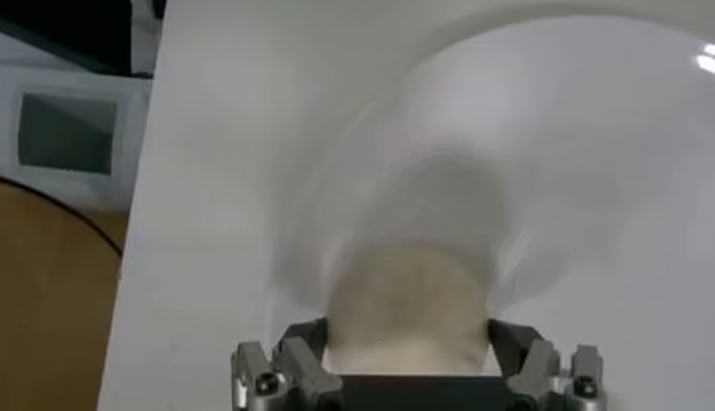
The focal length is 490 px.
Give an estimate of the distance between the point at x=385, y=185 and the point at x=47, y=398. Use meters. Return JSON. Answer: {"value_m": 1.172}
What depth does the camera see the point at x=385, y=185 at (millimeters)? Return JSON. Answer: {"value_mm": 247}
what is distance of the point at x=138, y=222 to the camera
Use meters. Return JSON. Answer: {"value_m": 0.271}
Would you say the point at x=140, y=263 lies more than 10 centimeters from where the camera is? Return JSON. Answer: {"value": true}
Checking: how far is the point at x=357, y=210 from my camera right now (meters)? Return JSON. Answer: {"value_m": 0.245}
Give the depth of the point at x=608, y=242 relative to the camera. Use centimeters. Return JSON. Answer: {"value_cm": 24.0}
